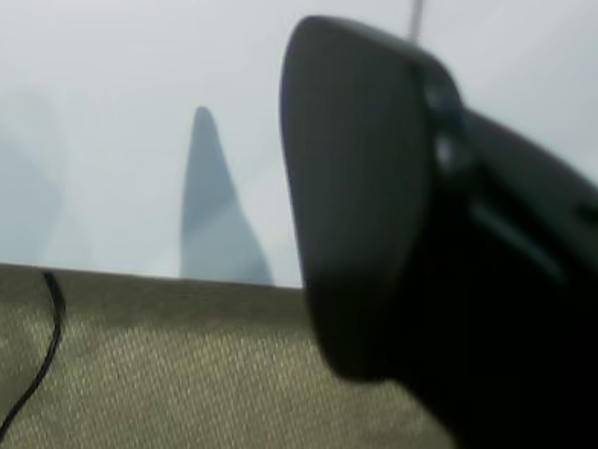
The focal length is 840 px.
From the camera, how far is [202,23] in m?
0.144

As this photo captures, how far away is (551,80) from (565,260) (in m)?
0.104

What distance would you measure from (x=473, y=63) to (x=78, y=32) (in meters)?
0.070

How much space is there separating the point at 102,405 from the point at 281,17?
0.810 metres

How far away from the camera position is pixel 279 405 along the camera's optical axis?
3.170 ft

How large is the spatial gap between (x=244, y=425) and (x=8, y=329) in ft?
0.918

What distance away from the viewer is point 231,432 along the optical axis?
3.131ft

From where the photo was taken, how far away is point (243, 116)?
150 millimetres

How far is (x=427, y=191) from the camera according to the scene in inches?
3.04

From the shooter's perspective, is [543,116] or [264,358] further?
[264,358]

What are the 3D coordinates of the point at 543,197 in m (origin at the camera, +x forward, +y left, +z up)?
(0.076, -0.018, 0.002)

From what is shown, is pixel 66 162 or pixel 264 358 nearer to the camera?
pixel 66 162

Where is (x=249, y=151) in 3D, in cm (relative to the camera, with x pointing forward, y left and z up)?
(15.2, 0.9, 1.3)

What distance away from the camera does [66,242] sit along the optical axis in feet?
0.473

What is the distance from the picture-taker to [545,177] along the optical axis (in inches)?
3.10

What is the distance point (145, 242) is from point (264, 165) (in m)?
0.025

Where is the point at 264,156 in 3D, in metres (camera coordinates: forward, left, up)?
(0.153, 0.006, 0.012)

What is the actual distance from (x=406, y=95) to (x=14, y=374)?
2.797ft

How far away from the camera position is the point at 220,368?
0.932 metres

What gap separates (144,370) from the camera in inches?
35.57
